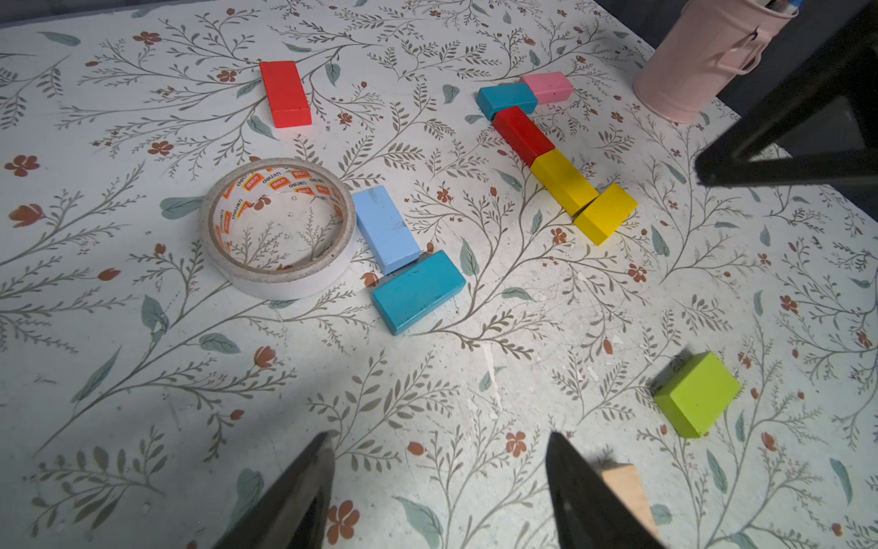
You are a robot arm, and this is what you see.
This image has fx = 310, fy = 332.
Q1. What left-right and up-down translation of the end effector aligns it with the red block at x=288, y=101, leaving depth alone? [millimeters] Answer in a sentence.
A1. The planar move that aligns the end effector with the red block at x=288, y=101 is 123 millimetres left and 92 millimetres up.

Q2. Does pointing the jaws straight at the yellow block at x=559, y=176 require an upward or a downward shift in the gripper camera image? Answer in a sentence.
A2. To line up on the yellow block at x=559, y=176, the camera view shows the gripper should go up.

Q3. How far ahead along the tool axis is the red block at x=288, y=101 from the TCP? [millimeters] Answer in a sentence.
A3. Only counting the approach direction, the red block at x=288, y=101 is forward of the fingertip plane by 222 millimetres.

